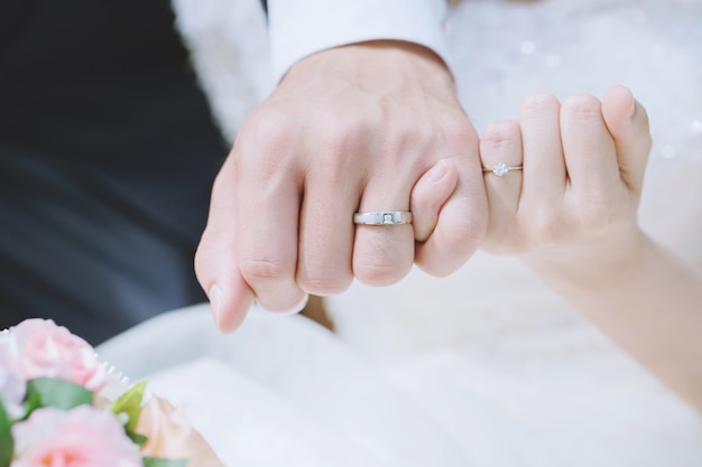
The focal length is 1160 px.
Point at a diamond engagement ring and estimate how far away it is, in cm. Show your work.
Pixel: (384, 217)
Opposite edges: (353, 218), (410, 217)
Span in the image = √((410 - 353)² + (218 - 217)²) = 57 px
Actual span ≈ 2.0 cm
Distance from the camera = focal length × actual span / span in the image = 1160 × 2.0 / 57 = 40.7 cm
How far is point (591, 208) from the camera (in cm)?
41.8
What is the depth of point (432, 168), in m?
0.415
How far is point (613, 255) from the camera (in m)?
0.468
